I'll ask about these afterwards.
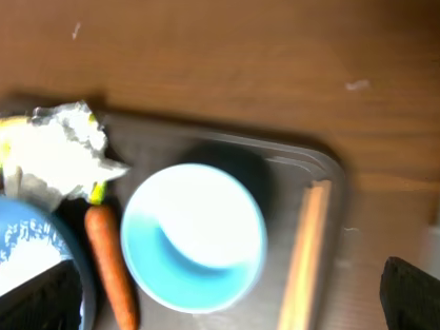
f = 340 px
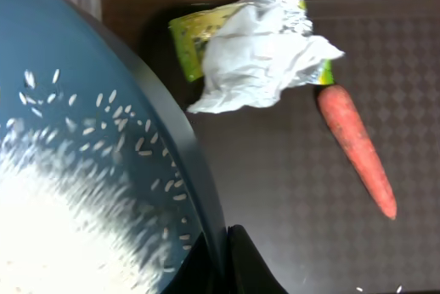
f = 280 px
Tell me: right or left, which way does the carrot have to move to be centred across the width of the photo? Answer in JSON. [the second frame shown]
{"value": "left"}
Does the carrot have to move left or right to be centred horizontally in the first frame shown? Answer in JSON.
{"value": "right"}
